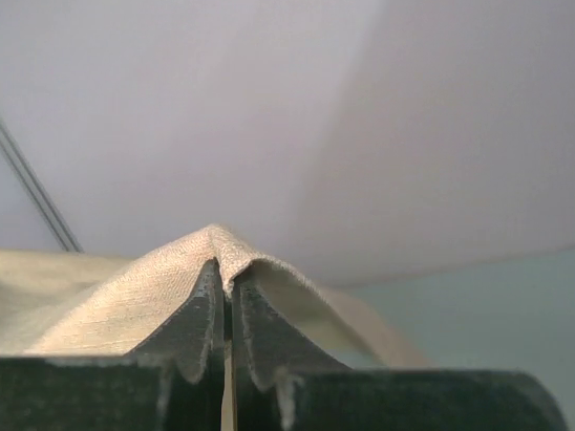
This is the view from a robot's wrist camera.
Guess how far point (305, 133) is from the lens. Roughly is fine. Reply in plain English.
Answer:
The distance from the camera to point (305, 133) comes out to 888 mm.
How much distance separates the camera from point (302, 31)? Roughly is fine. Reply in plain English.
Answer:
The camera is separated from point (302, 31) by 794 mm.
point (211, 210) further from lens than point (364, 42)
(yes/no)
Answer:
Yes.
